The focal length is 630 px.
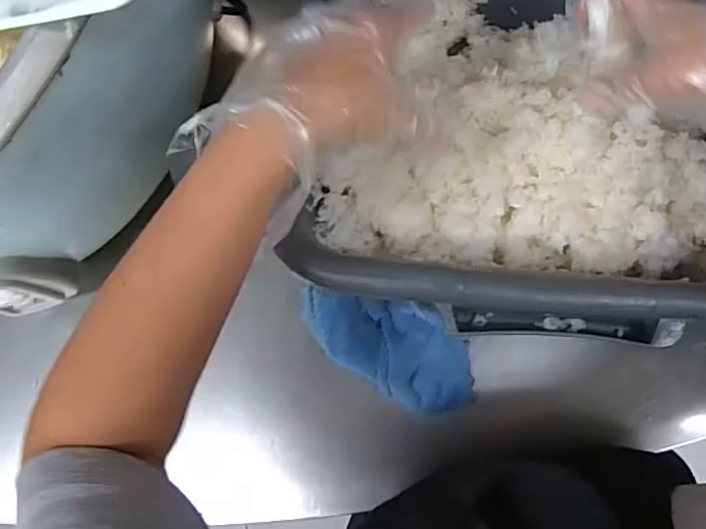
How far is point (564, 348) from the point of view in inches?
18.83

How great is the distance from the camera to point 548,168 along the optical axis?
1.380ft

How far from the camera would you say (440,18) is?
0.517 meters

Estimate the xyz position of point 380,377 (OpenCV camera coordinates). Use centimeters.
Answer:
(2.0, 8.4, 46.2)

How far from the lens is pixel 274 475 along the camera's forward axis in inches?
20.16

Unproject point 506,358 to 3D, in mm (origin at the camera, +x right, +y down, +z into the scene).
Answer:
(121, 76, 486)

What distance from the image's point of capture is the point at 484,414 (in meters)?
0.478

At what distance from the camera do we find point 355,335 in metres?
0.464

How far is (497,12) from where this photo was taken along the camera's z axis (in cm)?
52.9

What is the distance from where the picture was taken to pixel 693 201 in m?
0.416

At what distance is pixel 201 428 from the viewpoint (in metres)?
0.524
